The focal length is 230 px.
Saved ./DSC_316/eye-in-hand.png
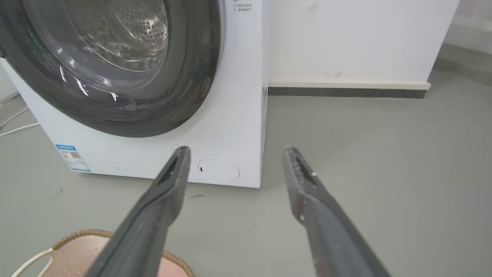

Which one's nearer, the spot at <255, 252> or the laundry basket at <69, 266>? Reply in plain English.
The closer one is the laundry basket at <69, 266>.
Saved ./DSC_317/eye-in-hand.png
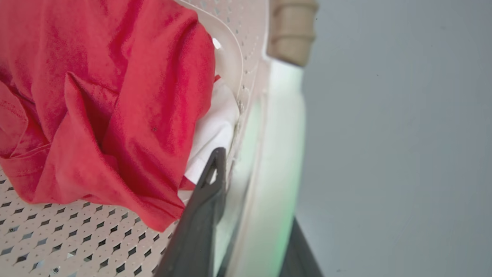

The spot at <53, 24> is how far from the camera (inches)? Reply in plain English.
Maybe 7.1 inches.
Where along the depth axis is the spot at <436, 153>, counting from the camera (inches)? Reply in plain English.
15.6 inches or so.
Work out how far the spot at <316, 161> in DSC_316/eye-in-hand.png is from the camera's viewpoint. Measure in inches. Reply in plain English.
About 30.0 inches.
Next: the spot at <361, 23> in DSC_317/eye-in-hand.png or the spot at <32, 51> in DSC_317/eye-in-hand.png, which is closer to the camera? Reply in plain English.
The spot at <32, 51> in DSC_317/eye-in-hand.png is closer.
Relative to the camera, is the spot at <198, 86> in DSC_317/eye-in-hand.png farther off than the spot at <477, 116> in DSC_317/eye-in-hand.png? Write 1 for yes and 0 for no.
0
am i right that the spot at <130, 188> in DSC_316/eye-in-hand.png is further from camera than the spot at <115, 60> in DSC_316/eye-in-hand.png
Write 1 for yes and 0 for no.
1
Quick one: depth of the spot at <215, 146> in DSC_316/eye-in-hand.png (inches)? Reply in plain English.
The camera is 22.6 inches from the spot at <215, 146> in DSC_316/eye-in-hand.png.
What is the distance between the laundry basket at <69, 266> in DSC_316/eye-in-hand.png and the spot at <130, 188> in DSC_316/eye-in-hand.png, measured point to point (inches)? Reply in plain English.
I get 11.6 inches.
